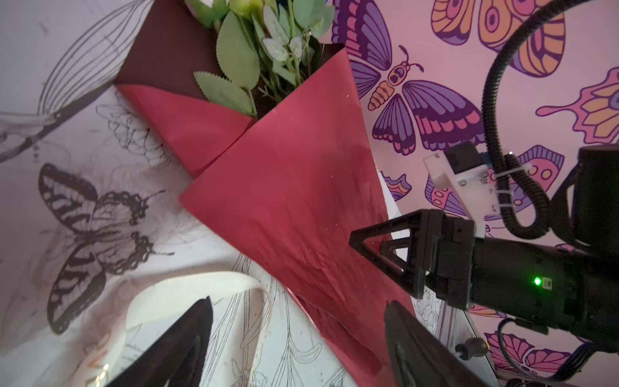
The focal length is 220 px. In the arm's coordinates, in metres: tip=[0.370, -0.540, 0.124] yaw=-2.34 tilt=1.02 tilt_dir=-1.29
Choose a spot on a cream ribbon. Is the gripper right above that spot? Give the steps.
Cream ribbon: pixel (187, 291)
Going straight down, the gripper lands at: (295, 314)
Offset right in the picture ~ -0.017 m
Offset up in the picture ~ 0.006 m
Picture right, in the arm's axes = (cos(yaw), sin(yaw)) = (cos(-2.34), sin(-2.34)) = (-0.696, -0.718)
Picture up, in the arm's axes = (-sin(yaw), cos(yaw)) = (0.718, -0.696)
Move = offset right * picture right + offset up * picture up = -0.017 * (-0.696, -0.718) + 0.006 * (0.718, -0.696) = (0.016, 0.008) m
Goal = tip + move = (0.370, -0.540) + (0.016, 0.008) = (0.386, -0.532) m
Length of the move = sqrt(0.016**2 + 0.008**2) = 0.018 m
Lined up (within 0.02 m)? 0.018 < 0.02, so yes
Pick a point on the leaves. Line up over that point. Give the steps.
Leaves: pixel (238, 64)
Going straight down, the gripper lands at: (295, 314)
Offset right in the picture ~ -0.008 m
Offset up in the picture ~ 0.205 m
Picture right, in the arm's axes = (cos(yaw), sin(yaw)) = (cos(-2.34), sin(-2.34)) = (-0.696, -0.718)
Picture up, in the arm's axes = (-sin(yaw), cos(yaw)) = (0.718, -0.696)
Move = offset right * picture right + offset up * picture up = -0.008 * (-0.696, -0.718) + 0.205 * (0.718, -0.696) = (0.153, -0.137) m
Goal = tip + move = (0.370, -0.540) + (0.153, -0.137) = (0.523, -0.677) m
Length of the move = sqrt(0.153**2 + (-0.137)**2) = 0.205 m
Lined up to begin with (within 0.02 m)? 0.205 >= 0.02, so no
